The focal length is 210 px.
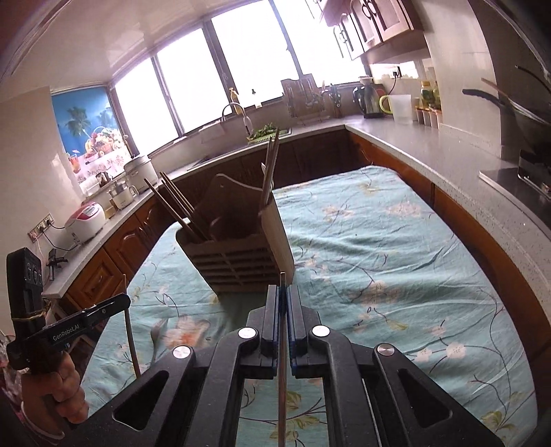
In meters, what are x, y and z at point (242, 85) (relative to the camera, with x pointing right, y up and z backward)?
(-0.335, 1.379, -1.565)

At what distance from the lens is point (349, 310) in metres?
0.258

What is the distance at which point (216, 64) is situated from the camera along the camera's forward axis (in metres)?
1.424

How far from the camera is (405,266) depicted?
0.909ft

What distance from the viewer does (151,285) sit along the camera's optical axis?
44.0 cm

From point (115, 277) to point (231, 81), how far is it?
6.004ft

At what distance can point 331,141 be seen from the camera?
3.896ft

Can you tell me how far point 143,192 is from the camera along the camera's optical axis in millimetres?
1444

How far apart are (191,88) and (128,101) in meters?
0.832

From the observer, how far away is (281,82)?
4.499 feet

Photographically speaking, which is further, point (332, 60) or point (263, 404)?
point (332, 60)

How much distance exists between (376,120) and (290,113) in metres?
0.669

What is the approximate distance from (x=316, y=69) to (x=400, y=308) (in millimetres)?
2021

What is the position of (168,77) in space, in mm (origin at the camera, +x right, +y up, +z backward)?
(-1129, 1609, -1475)

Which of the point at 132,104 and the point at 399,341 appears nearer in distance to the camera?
the point at 399,341

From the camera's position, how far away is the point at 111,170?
1.556 meters

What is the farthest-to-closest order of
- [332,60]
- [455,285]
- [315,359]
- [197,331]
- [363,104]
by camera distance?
[332,60], [363,104], [197,331], [455,285], [315,359]
